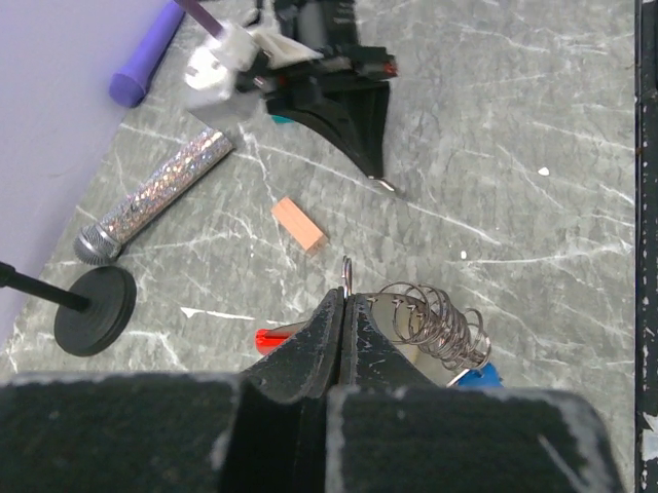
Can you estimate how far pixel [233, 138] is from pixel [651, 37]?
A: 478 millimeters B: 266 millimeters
A

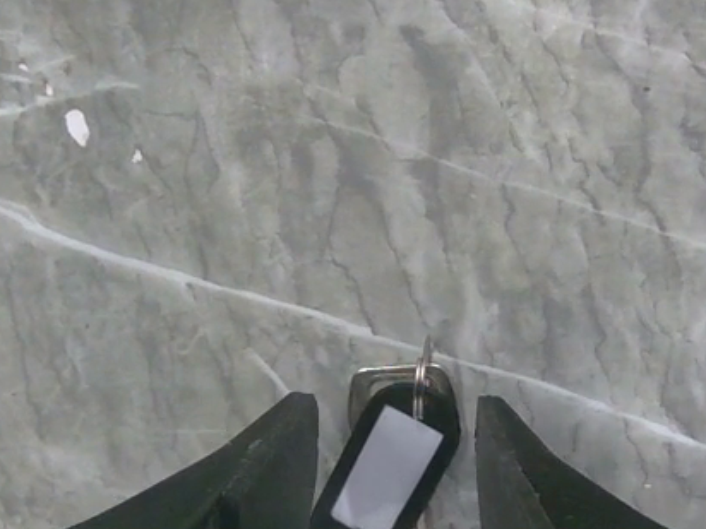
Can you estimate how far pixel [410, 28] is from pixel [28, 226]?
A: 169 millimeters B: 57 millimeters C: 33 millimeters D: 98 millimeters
D

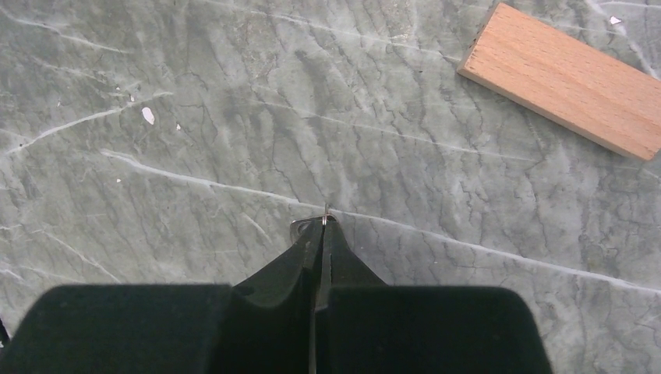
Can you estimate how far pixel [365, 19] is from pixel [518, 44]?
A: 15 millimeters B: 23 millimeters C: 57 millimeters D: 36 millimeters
C

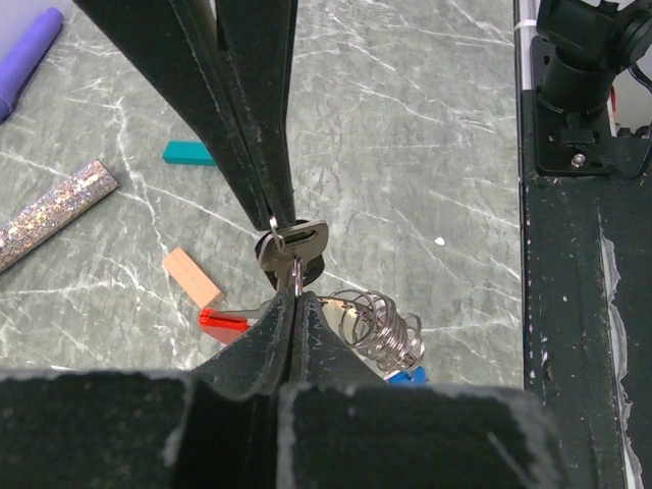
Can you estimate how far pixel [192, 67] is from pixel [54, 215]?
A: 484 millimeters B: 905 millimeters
A

